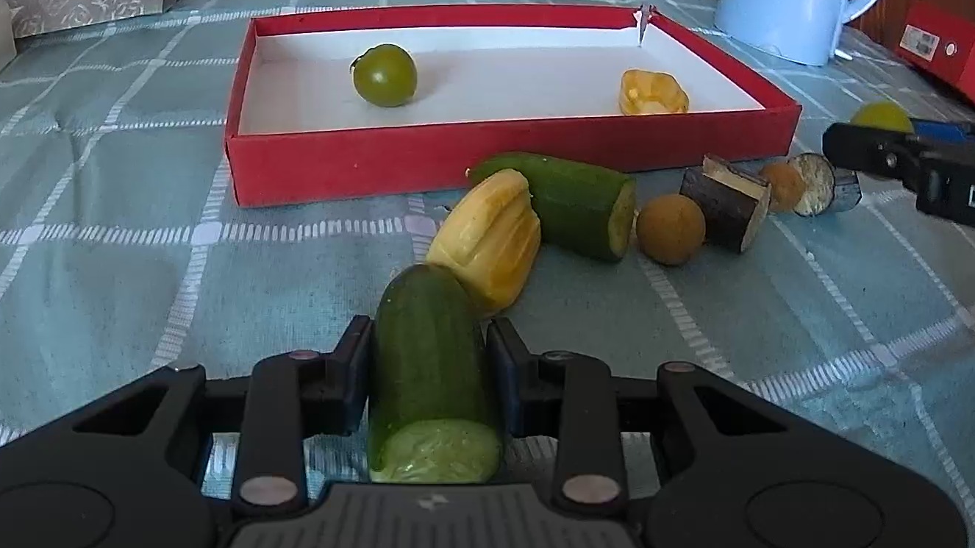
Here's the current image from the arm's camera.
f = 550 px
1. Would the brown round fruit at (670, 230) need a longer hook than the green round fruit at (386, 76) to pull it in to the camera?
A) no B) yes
A
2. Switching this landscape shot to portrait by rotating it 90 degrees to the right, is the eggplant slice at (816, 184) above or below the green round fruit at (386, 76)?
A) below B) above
A
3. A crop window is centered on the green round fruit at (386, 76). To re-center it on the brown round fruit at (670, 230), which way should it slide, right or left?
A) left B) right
B
